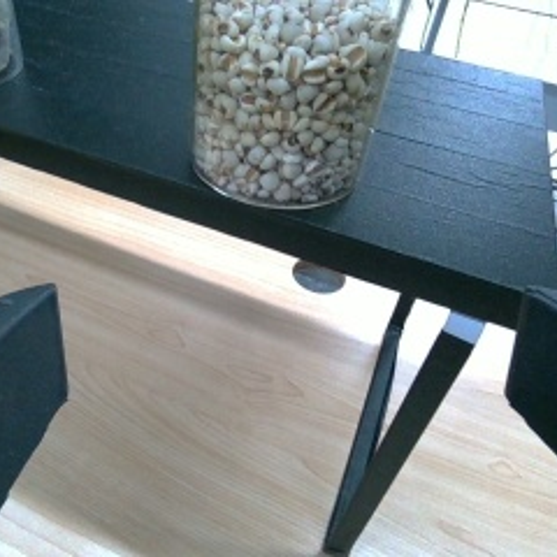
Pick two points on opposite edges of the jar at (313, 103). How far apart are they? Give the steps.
Real size ≈ 5.8 cm
Endpoints: (196, 101), (380, 105)
Apparent size = √((380 - 196)² + (105 - 101)²) = 184 px
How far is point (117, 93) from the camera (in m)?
0.225
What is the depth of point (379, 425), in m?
0.356
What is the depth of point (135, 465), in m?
0.324
